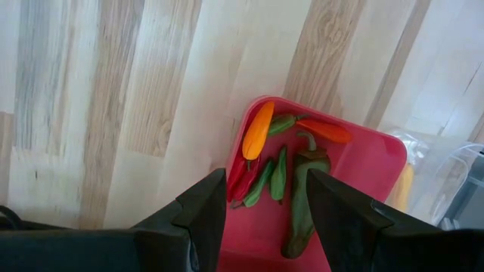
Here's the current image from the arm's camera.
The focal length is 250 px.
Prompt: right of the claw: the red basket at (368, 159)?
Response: Yes.

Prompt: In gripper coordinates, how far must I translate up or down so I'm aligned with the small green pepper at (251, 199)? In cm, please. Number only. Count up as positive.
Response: -8.1

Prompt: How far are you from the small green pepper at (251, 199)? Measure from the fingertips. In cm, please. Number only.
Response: 13.2

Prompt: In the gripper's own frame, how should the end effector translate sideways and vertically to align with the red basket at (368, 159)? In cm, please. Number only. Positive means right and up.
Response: [9.8, -3.5]

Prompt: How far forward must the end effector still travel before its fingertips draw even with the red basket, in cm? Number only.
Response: 9.7

